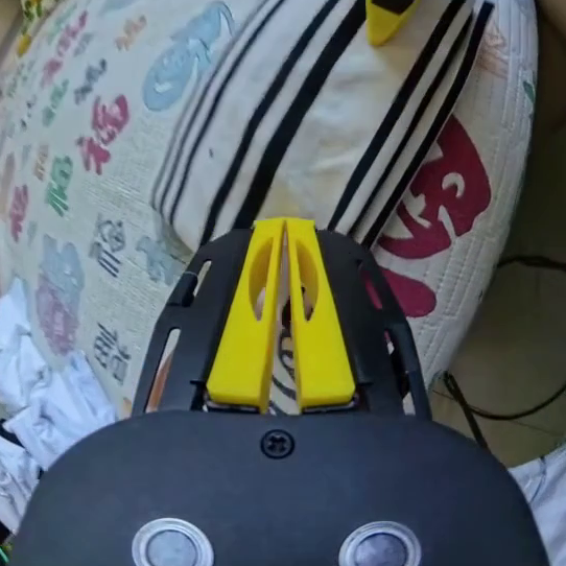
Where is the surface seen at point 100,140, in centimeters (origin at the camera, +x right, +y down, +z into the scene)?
(-25.2, -18.0, 32.0)

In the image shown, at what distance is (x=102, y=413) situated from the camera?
34.0cm

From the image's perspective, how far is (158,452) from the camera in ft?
0.170

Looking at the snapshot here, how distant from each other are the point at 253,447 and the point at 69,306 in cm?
43.8

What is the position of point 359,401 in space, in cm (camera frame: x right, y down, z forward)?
(1.8, 3.0, 7.0)

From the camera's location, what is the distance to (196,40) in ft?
0.824

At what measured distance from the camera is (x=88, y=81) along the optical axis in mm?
343

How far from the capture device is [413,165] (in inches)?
6.66

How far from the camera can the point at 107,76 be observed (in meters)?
0.320

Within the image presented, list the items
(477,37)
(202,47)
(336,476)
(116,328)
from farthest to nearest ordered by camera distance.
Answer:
1. (116,328)
2. (202,47)
3. (477,37)
4. (336,476)

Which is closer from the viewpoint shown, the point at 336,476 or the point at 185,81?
the point at 336,476

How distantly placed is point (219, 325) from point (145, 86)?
1.164 ft

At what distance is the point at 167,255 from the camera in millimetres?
277

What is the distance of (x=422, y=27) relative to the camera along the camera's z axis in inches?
5.34

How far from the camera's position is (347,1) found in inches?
5.53

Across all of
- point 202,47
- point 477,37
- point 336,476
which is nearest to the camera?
point 336,476

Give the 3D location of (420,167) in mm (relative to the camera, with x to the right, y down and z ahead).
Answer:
(95, -75, 176)

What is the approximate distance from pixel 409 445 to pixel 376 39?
8.31 inches

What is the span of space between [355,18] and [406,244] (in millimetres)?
168

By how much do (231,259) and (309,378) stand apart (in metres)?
0.048

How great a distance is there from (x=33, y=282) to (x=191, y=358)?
0.564 m

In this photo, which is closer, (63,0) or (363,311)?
(363,311)
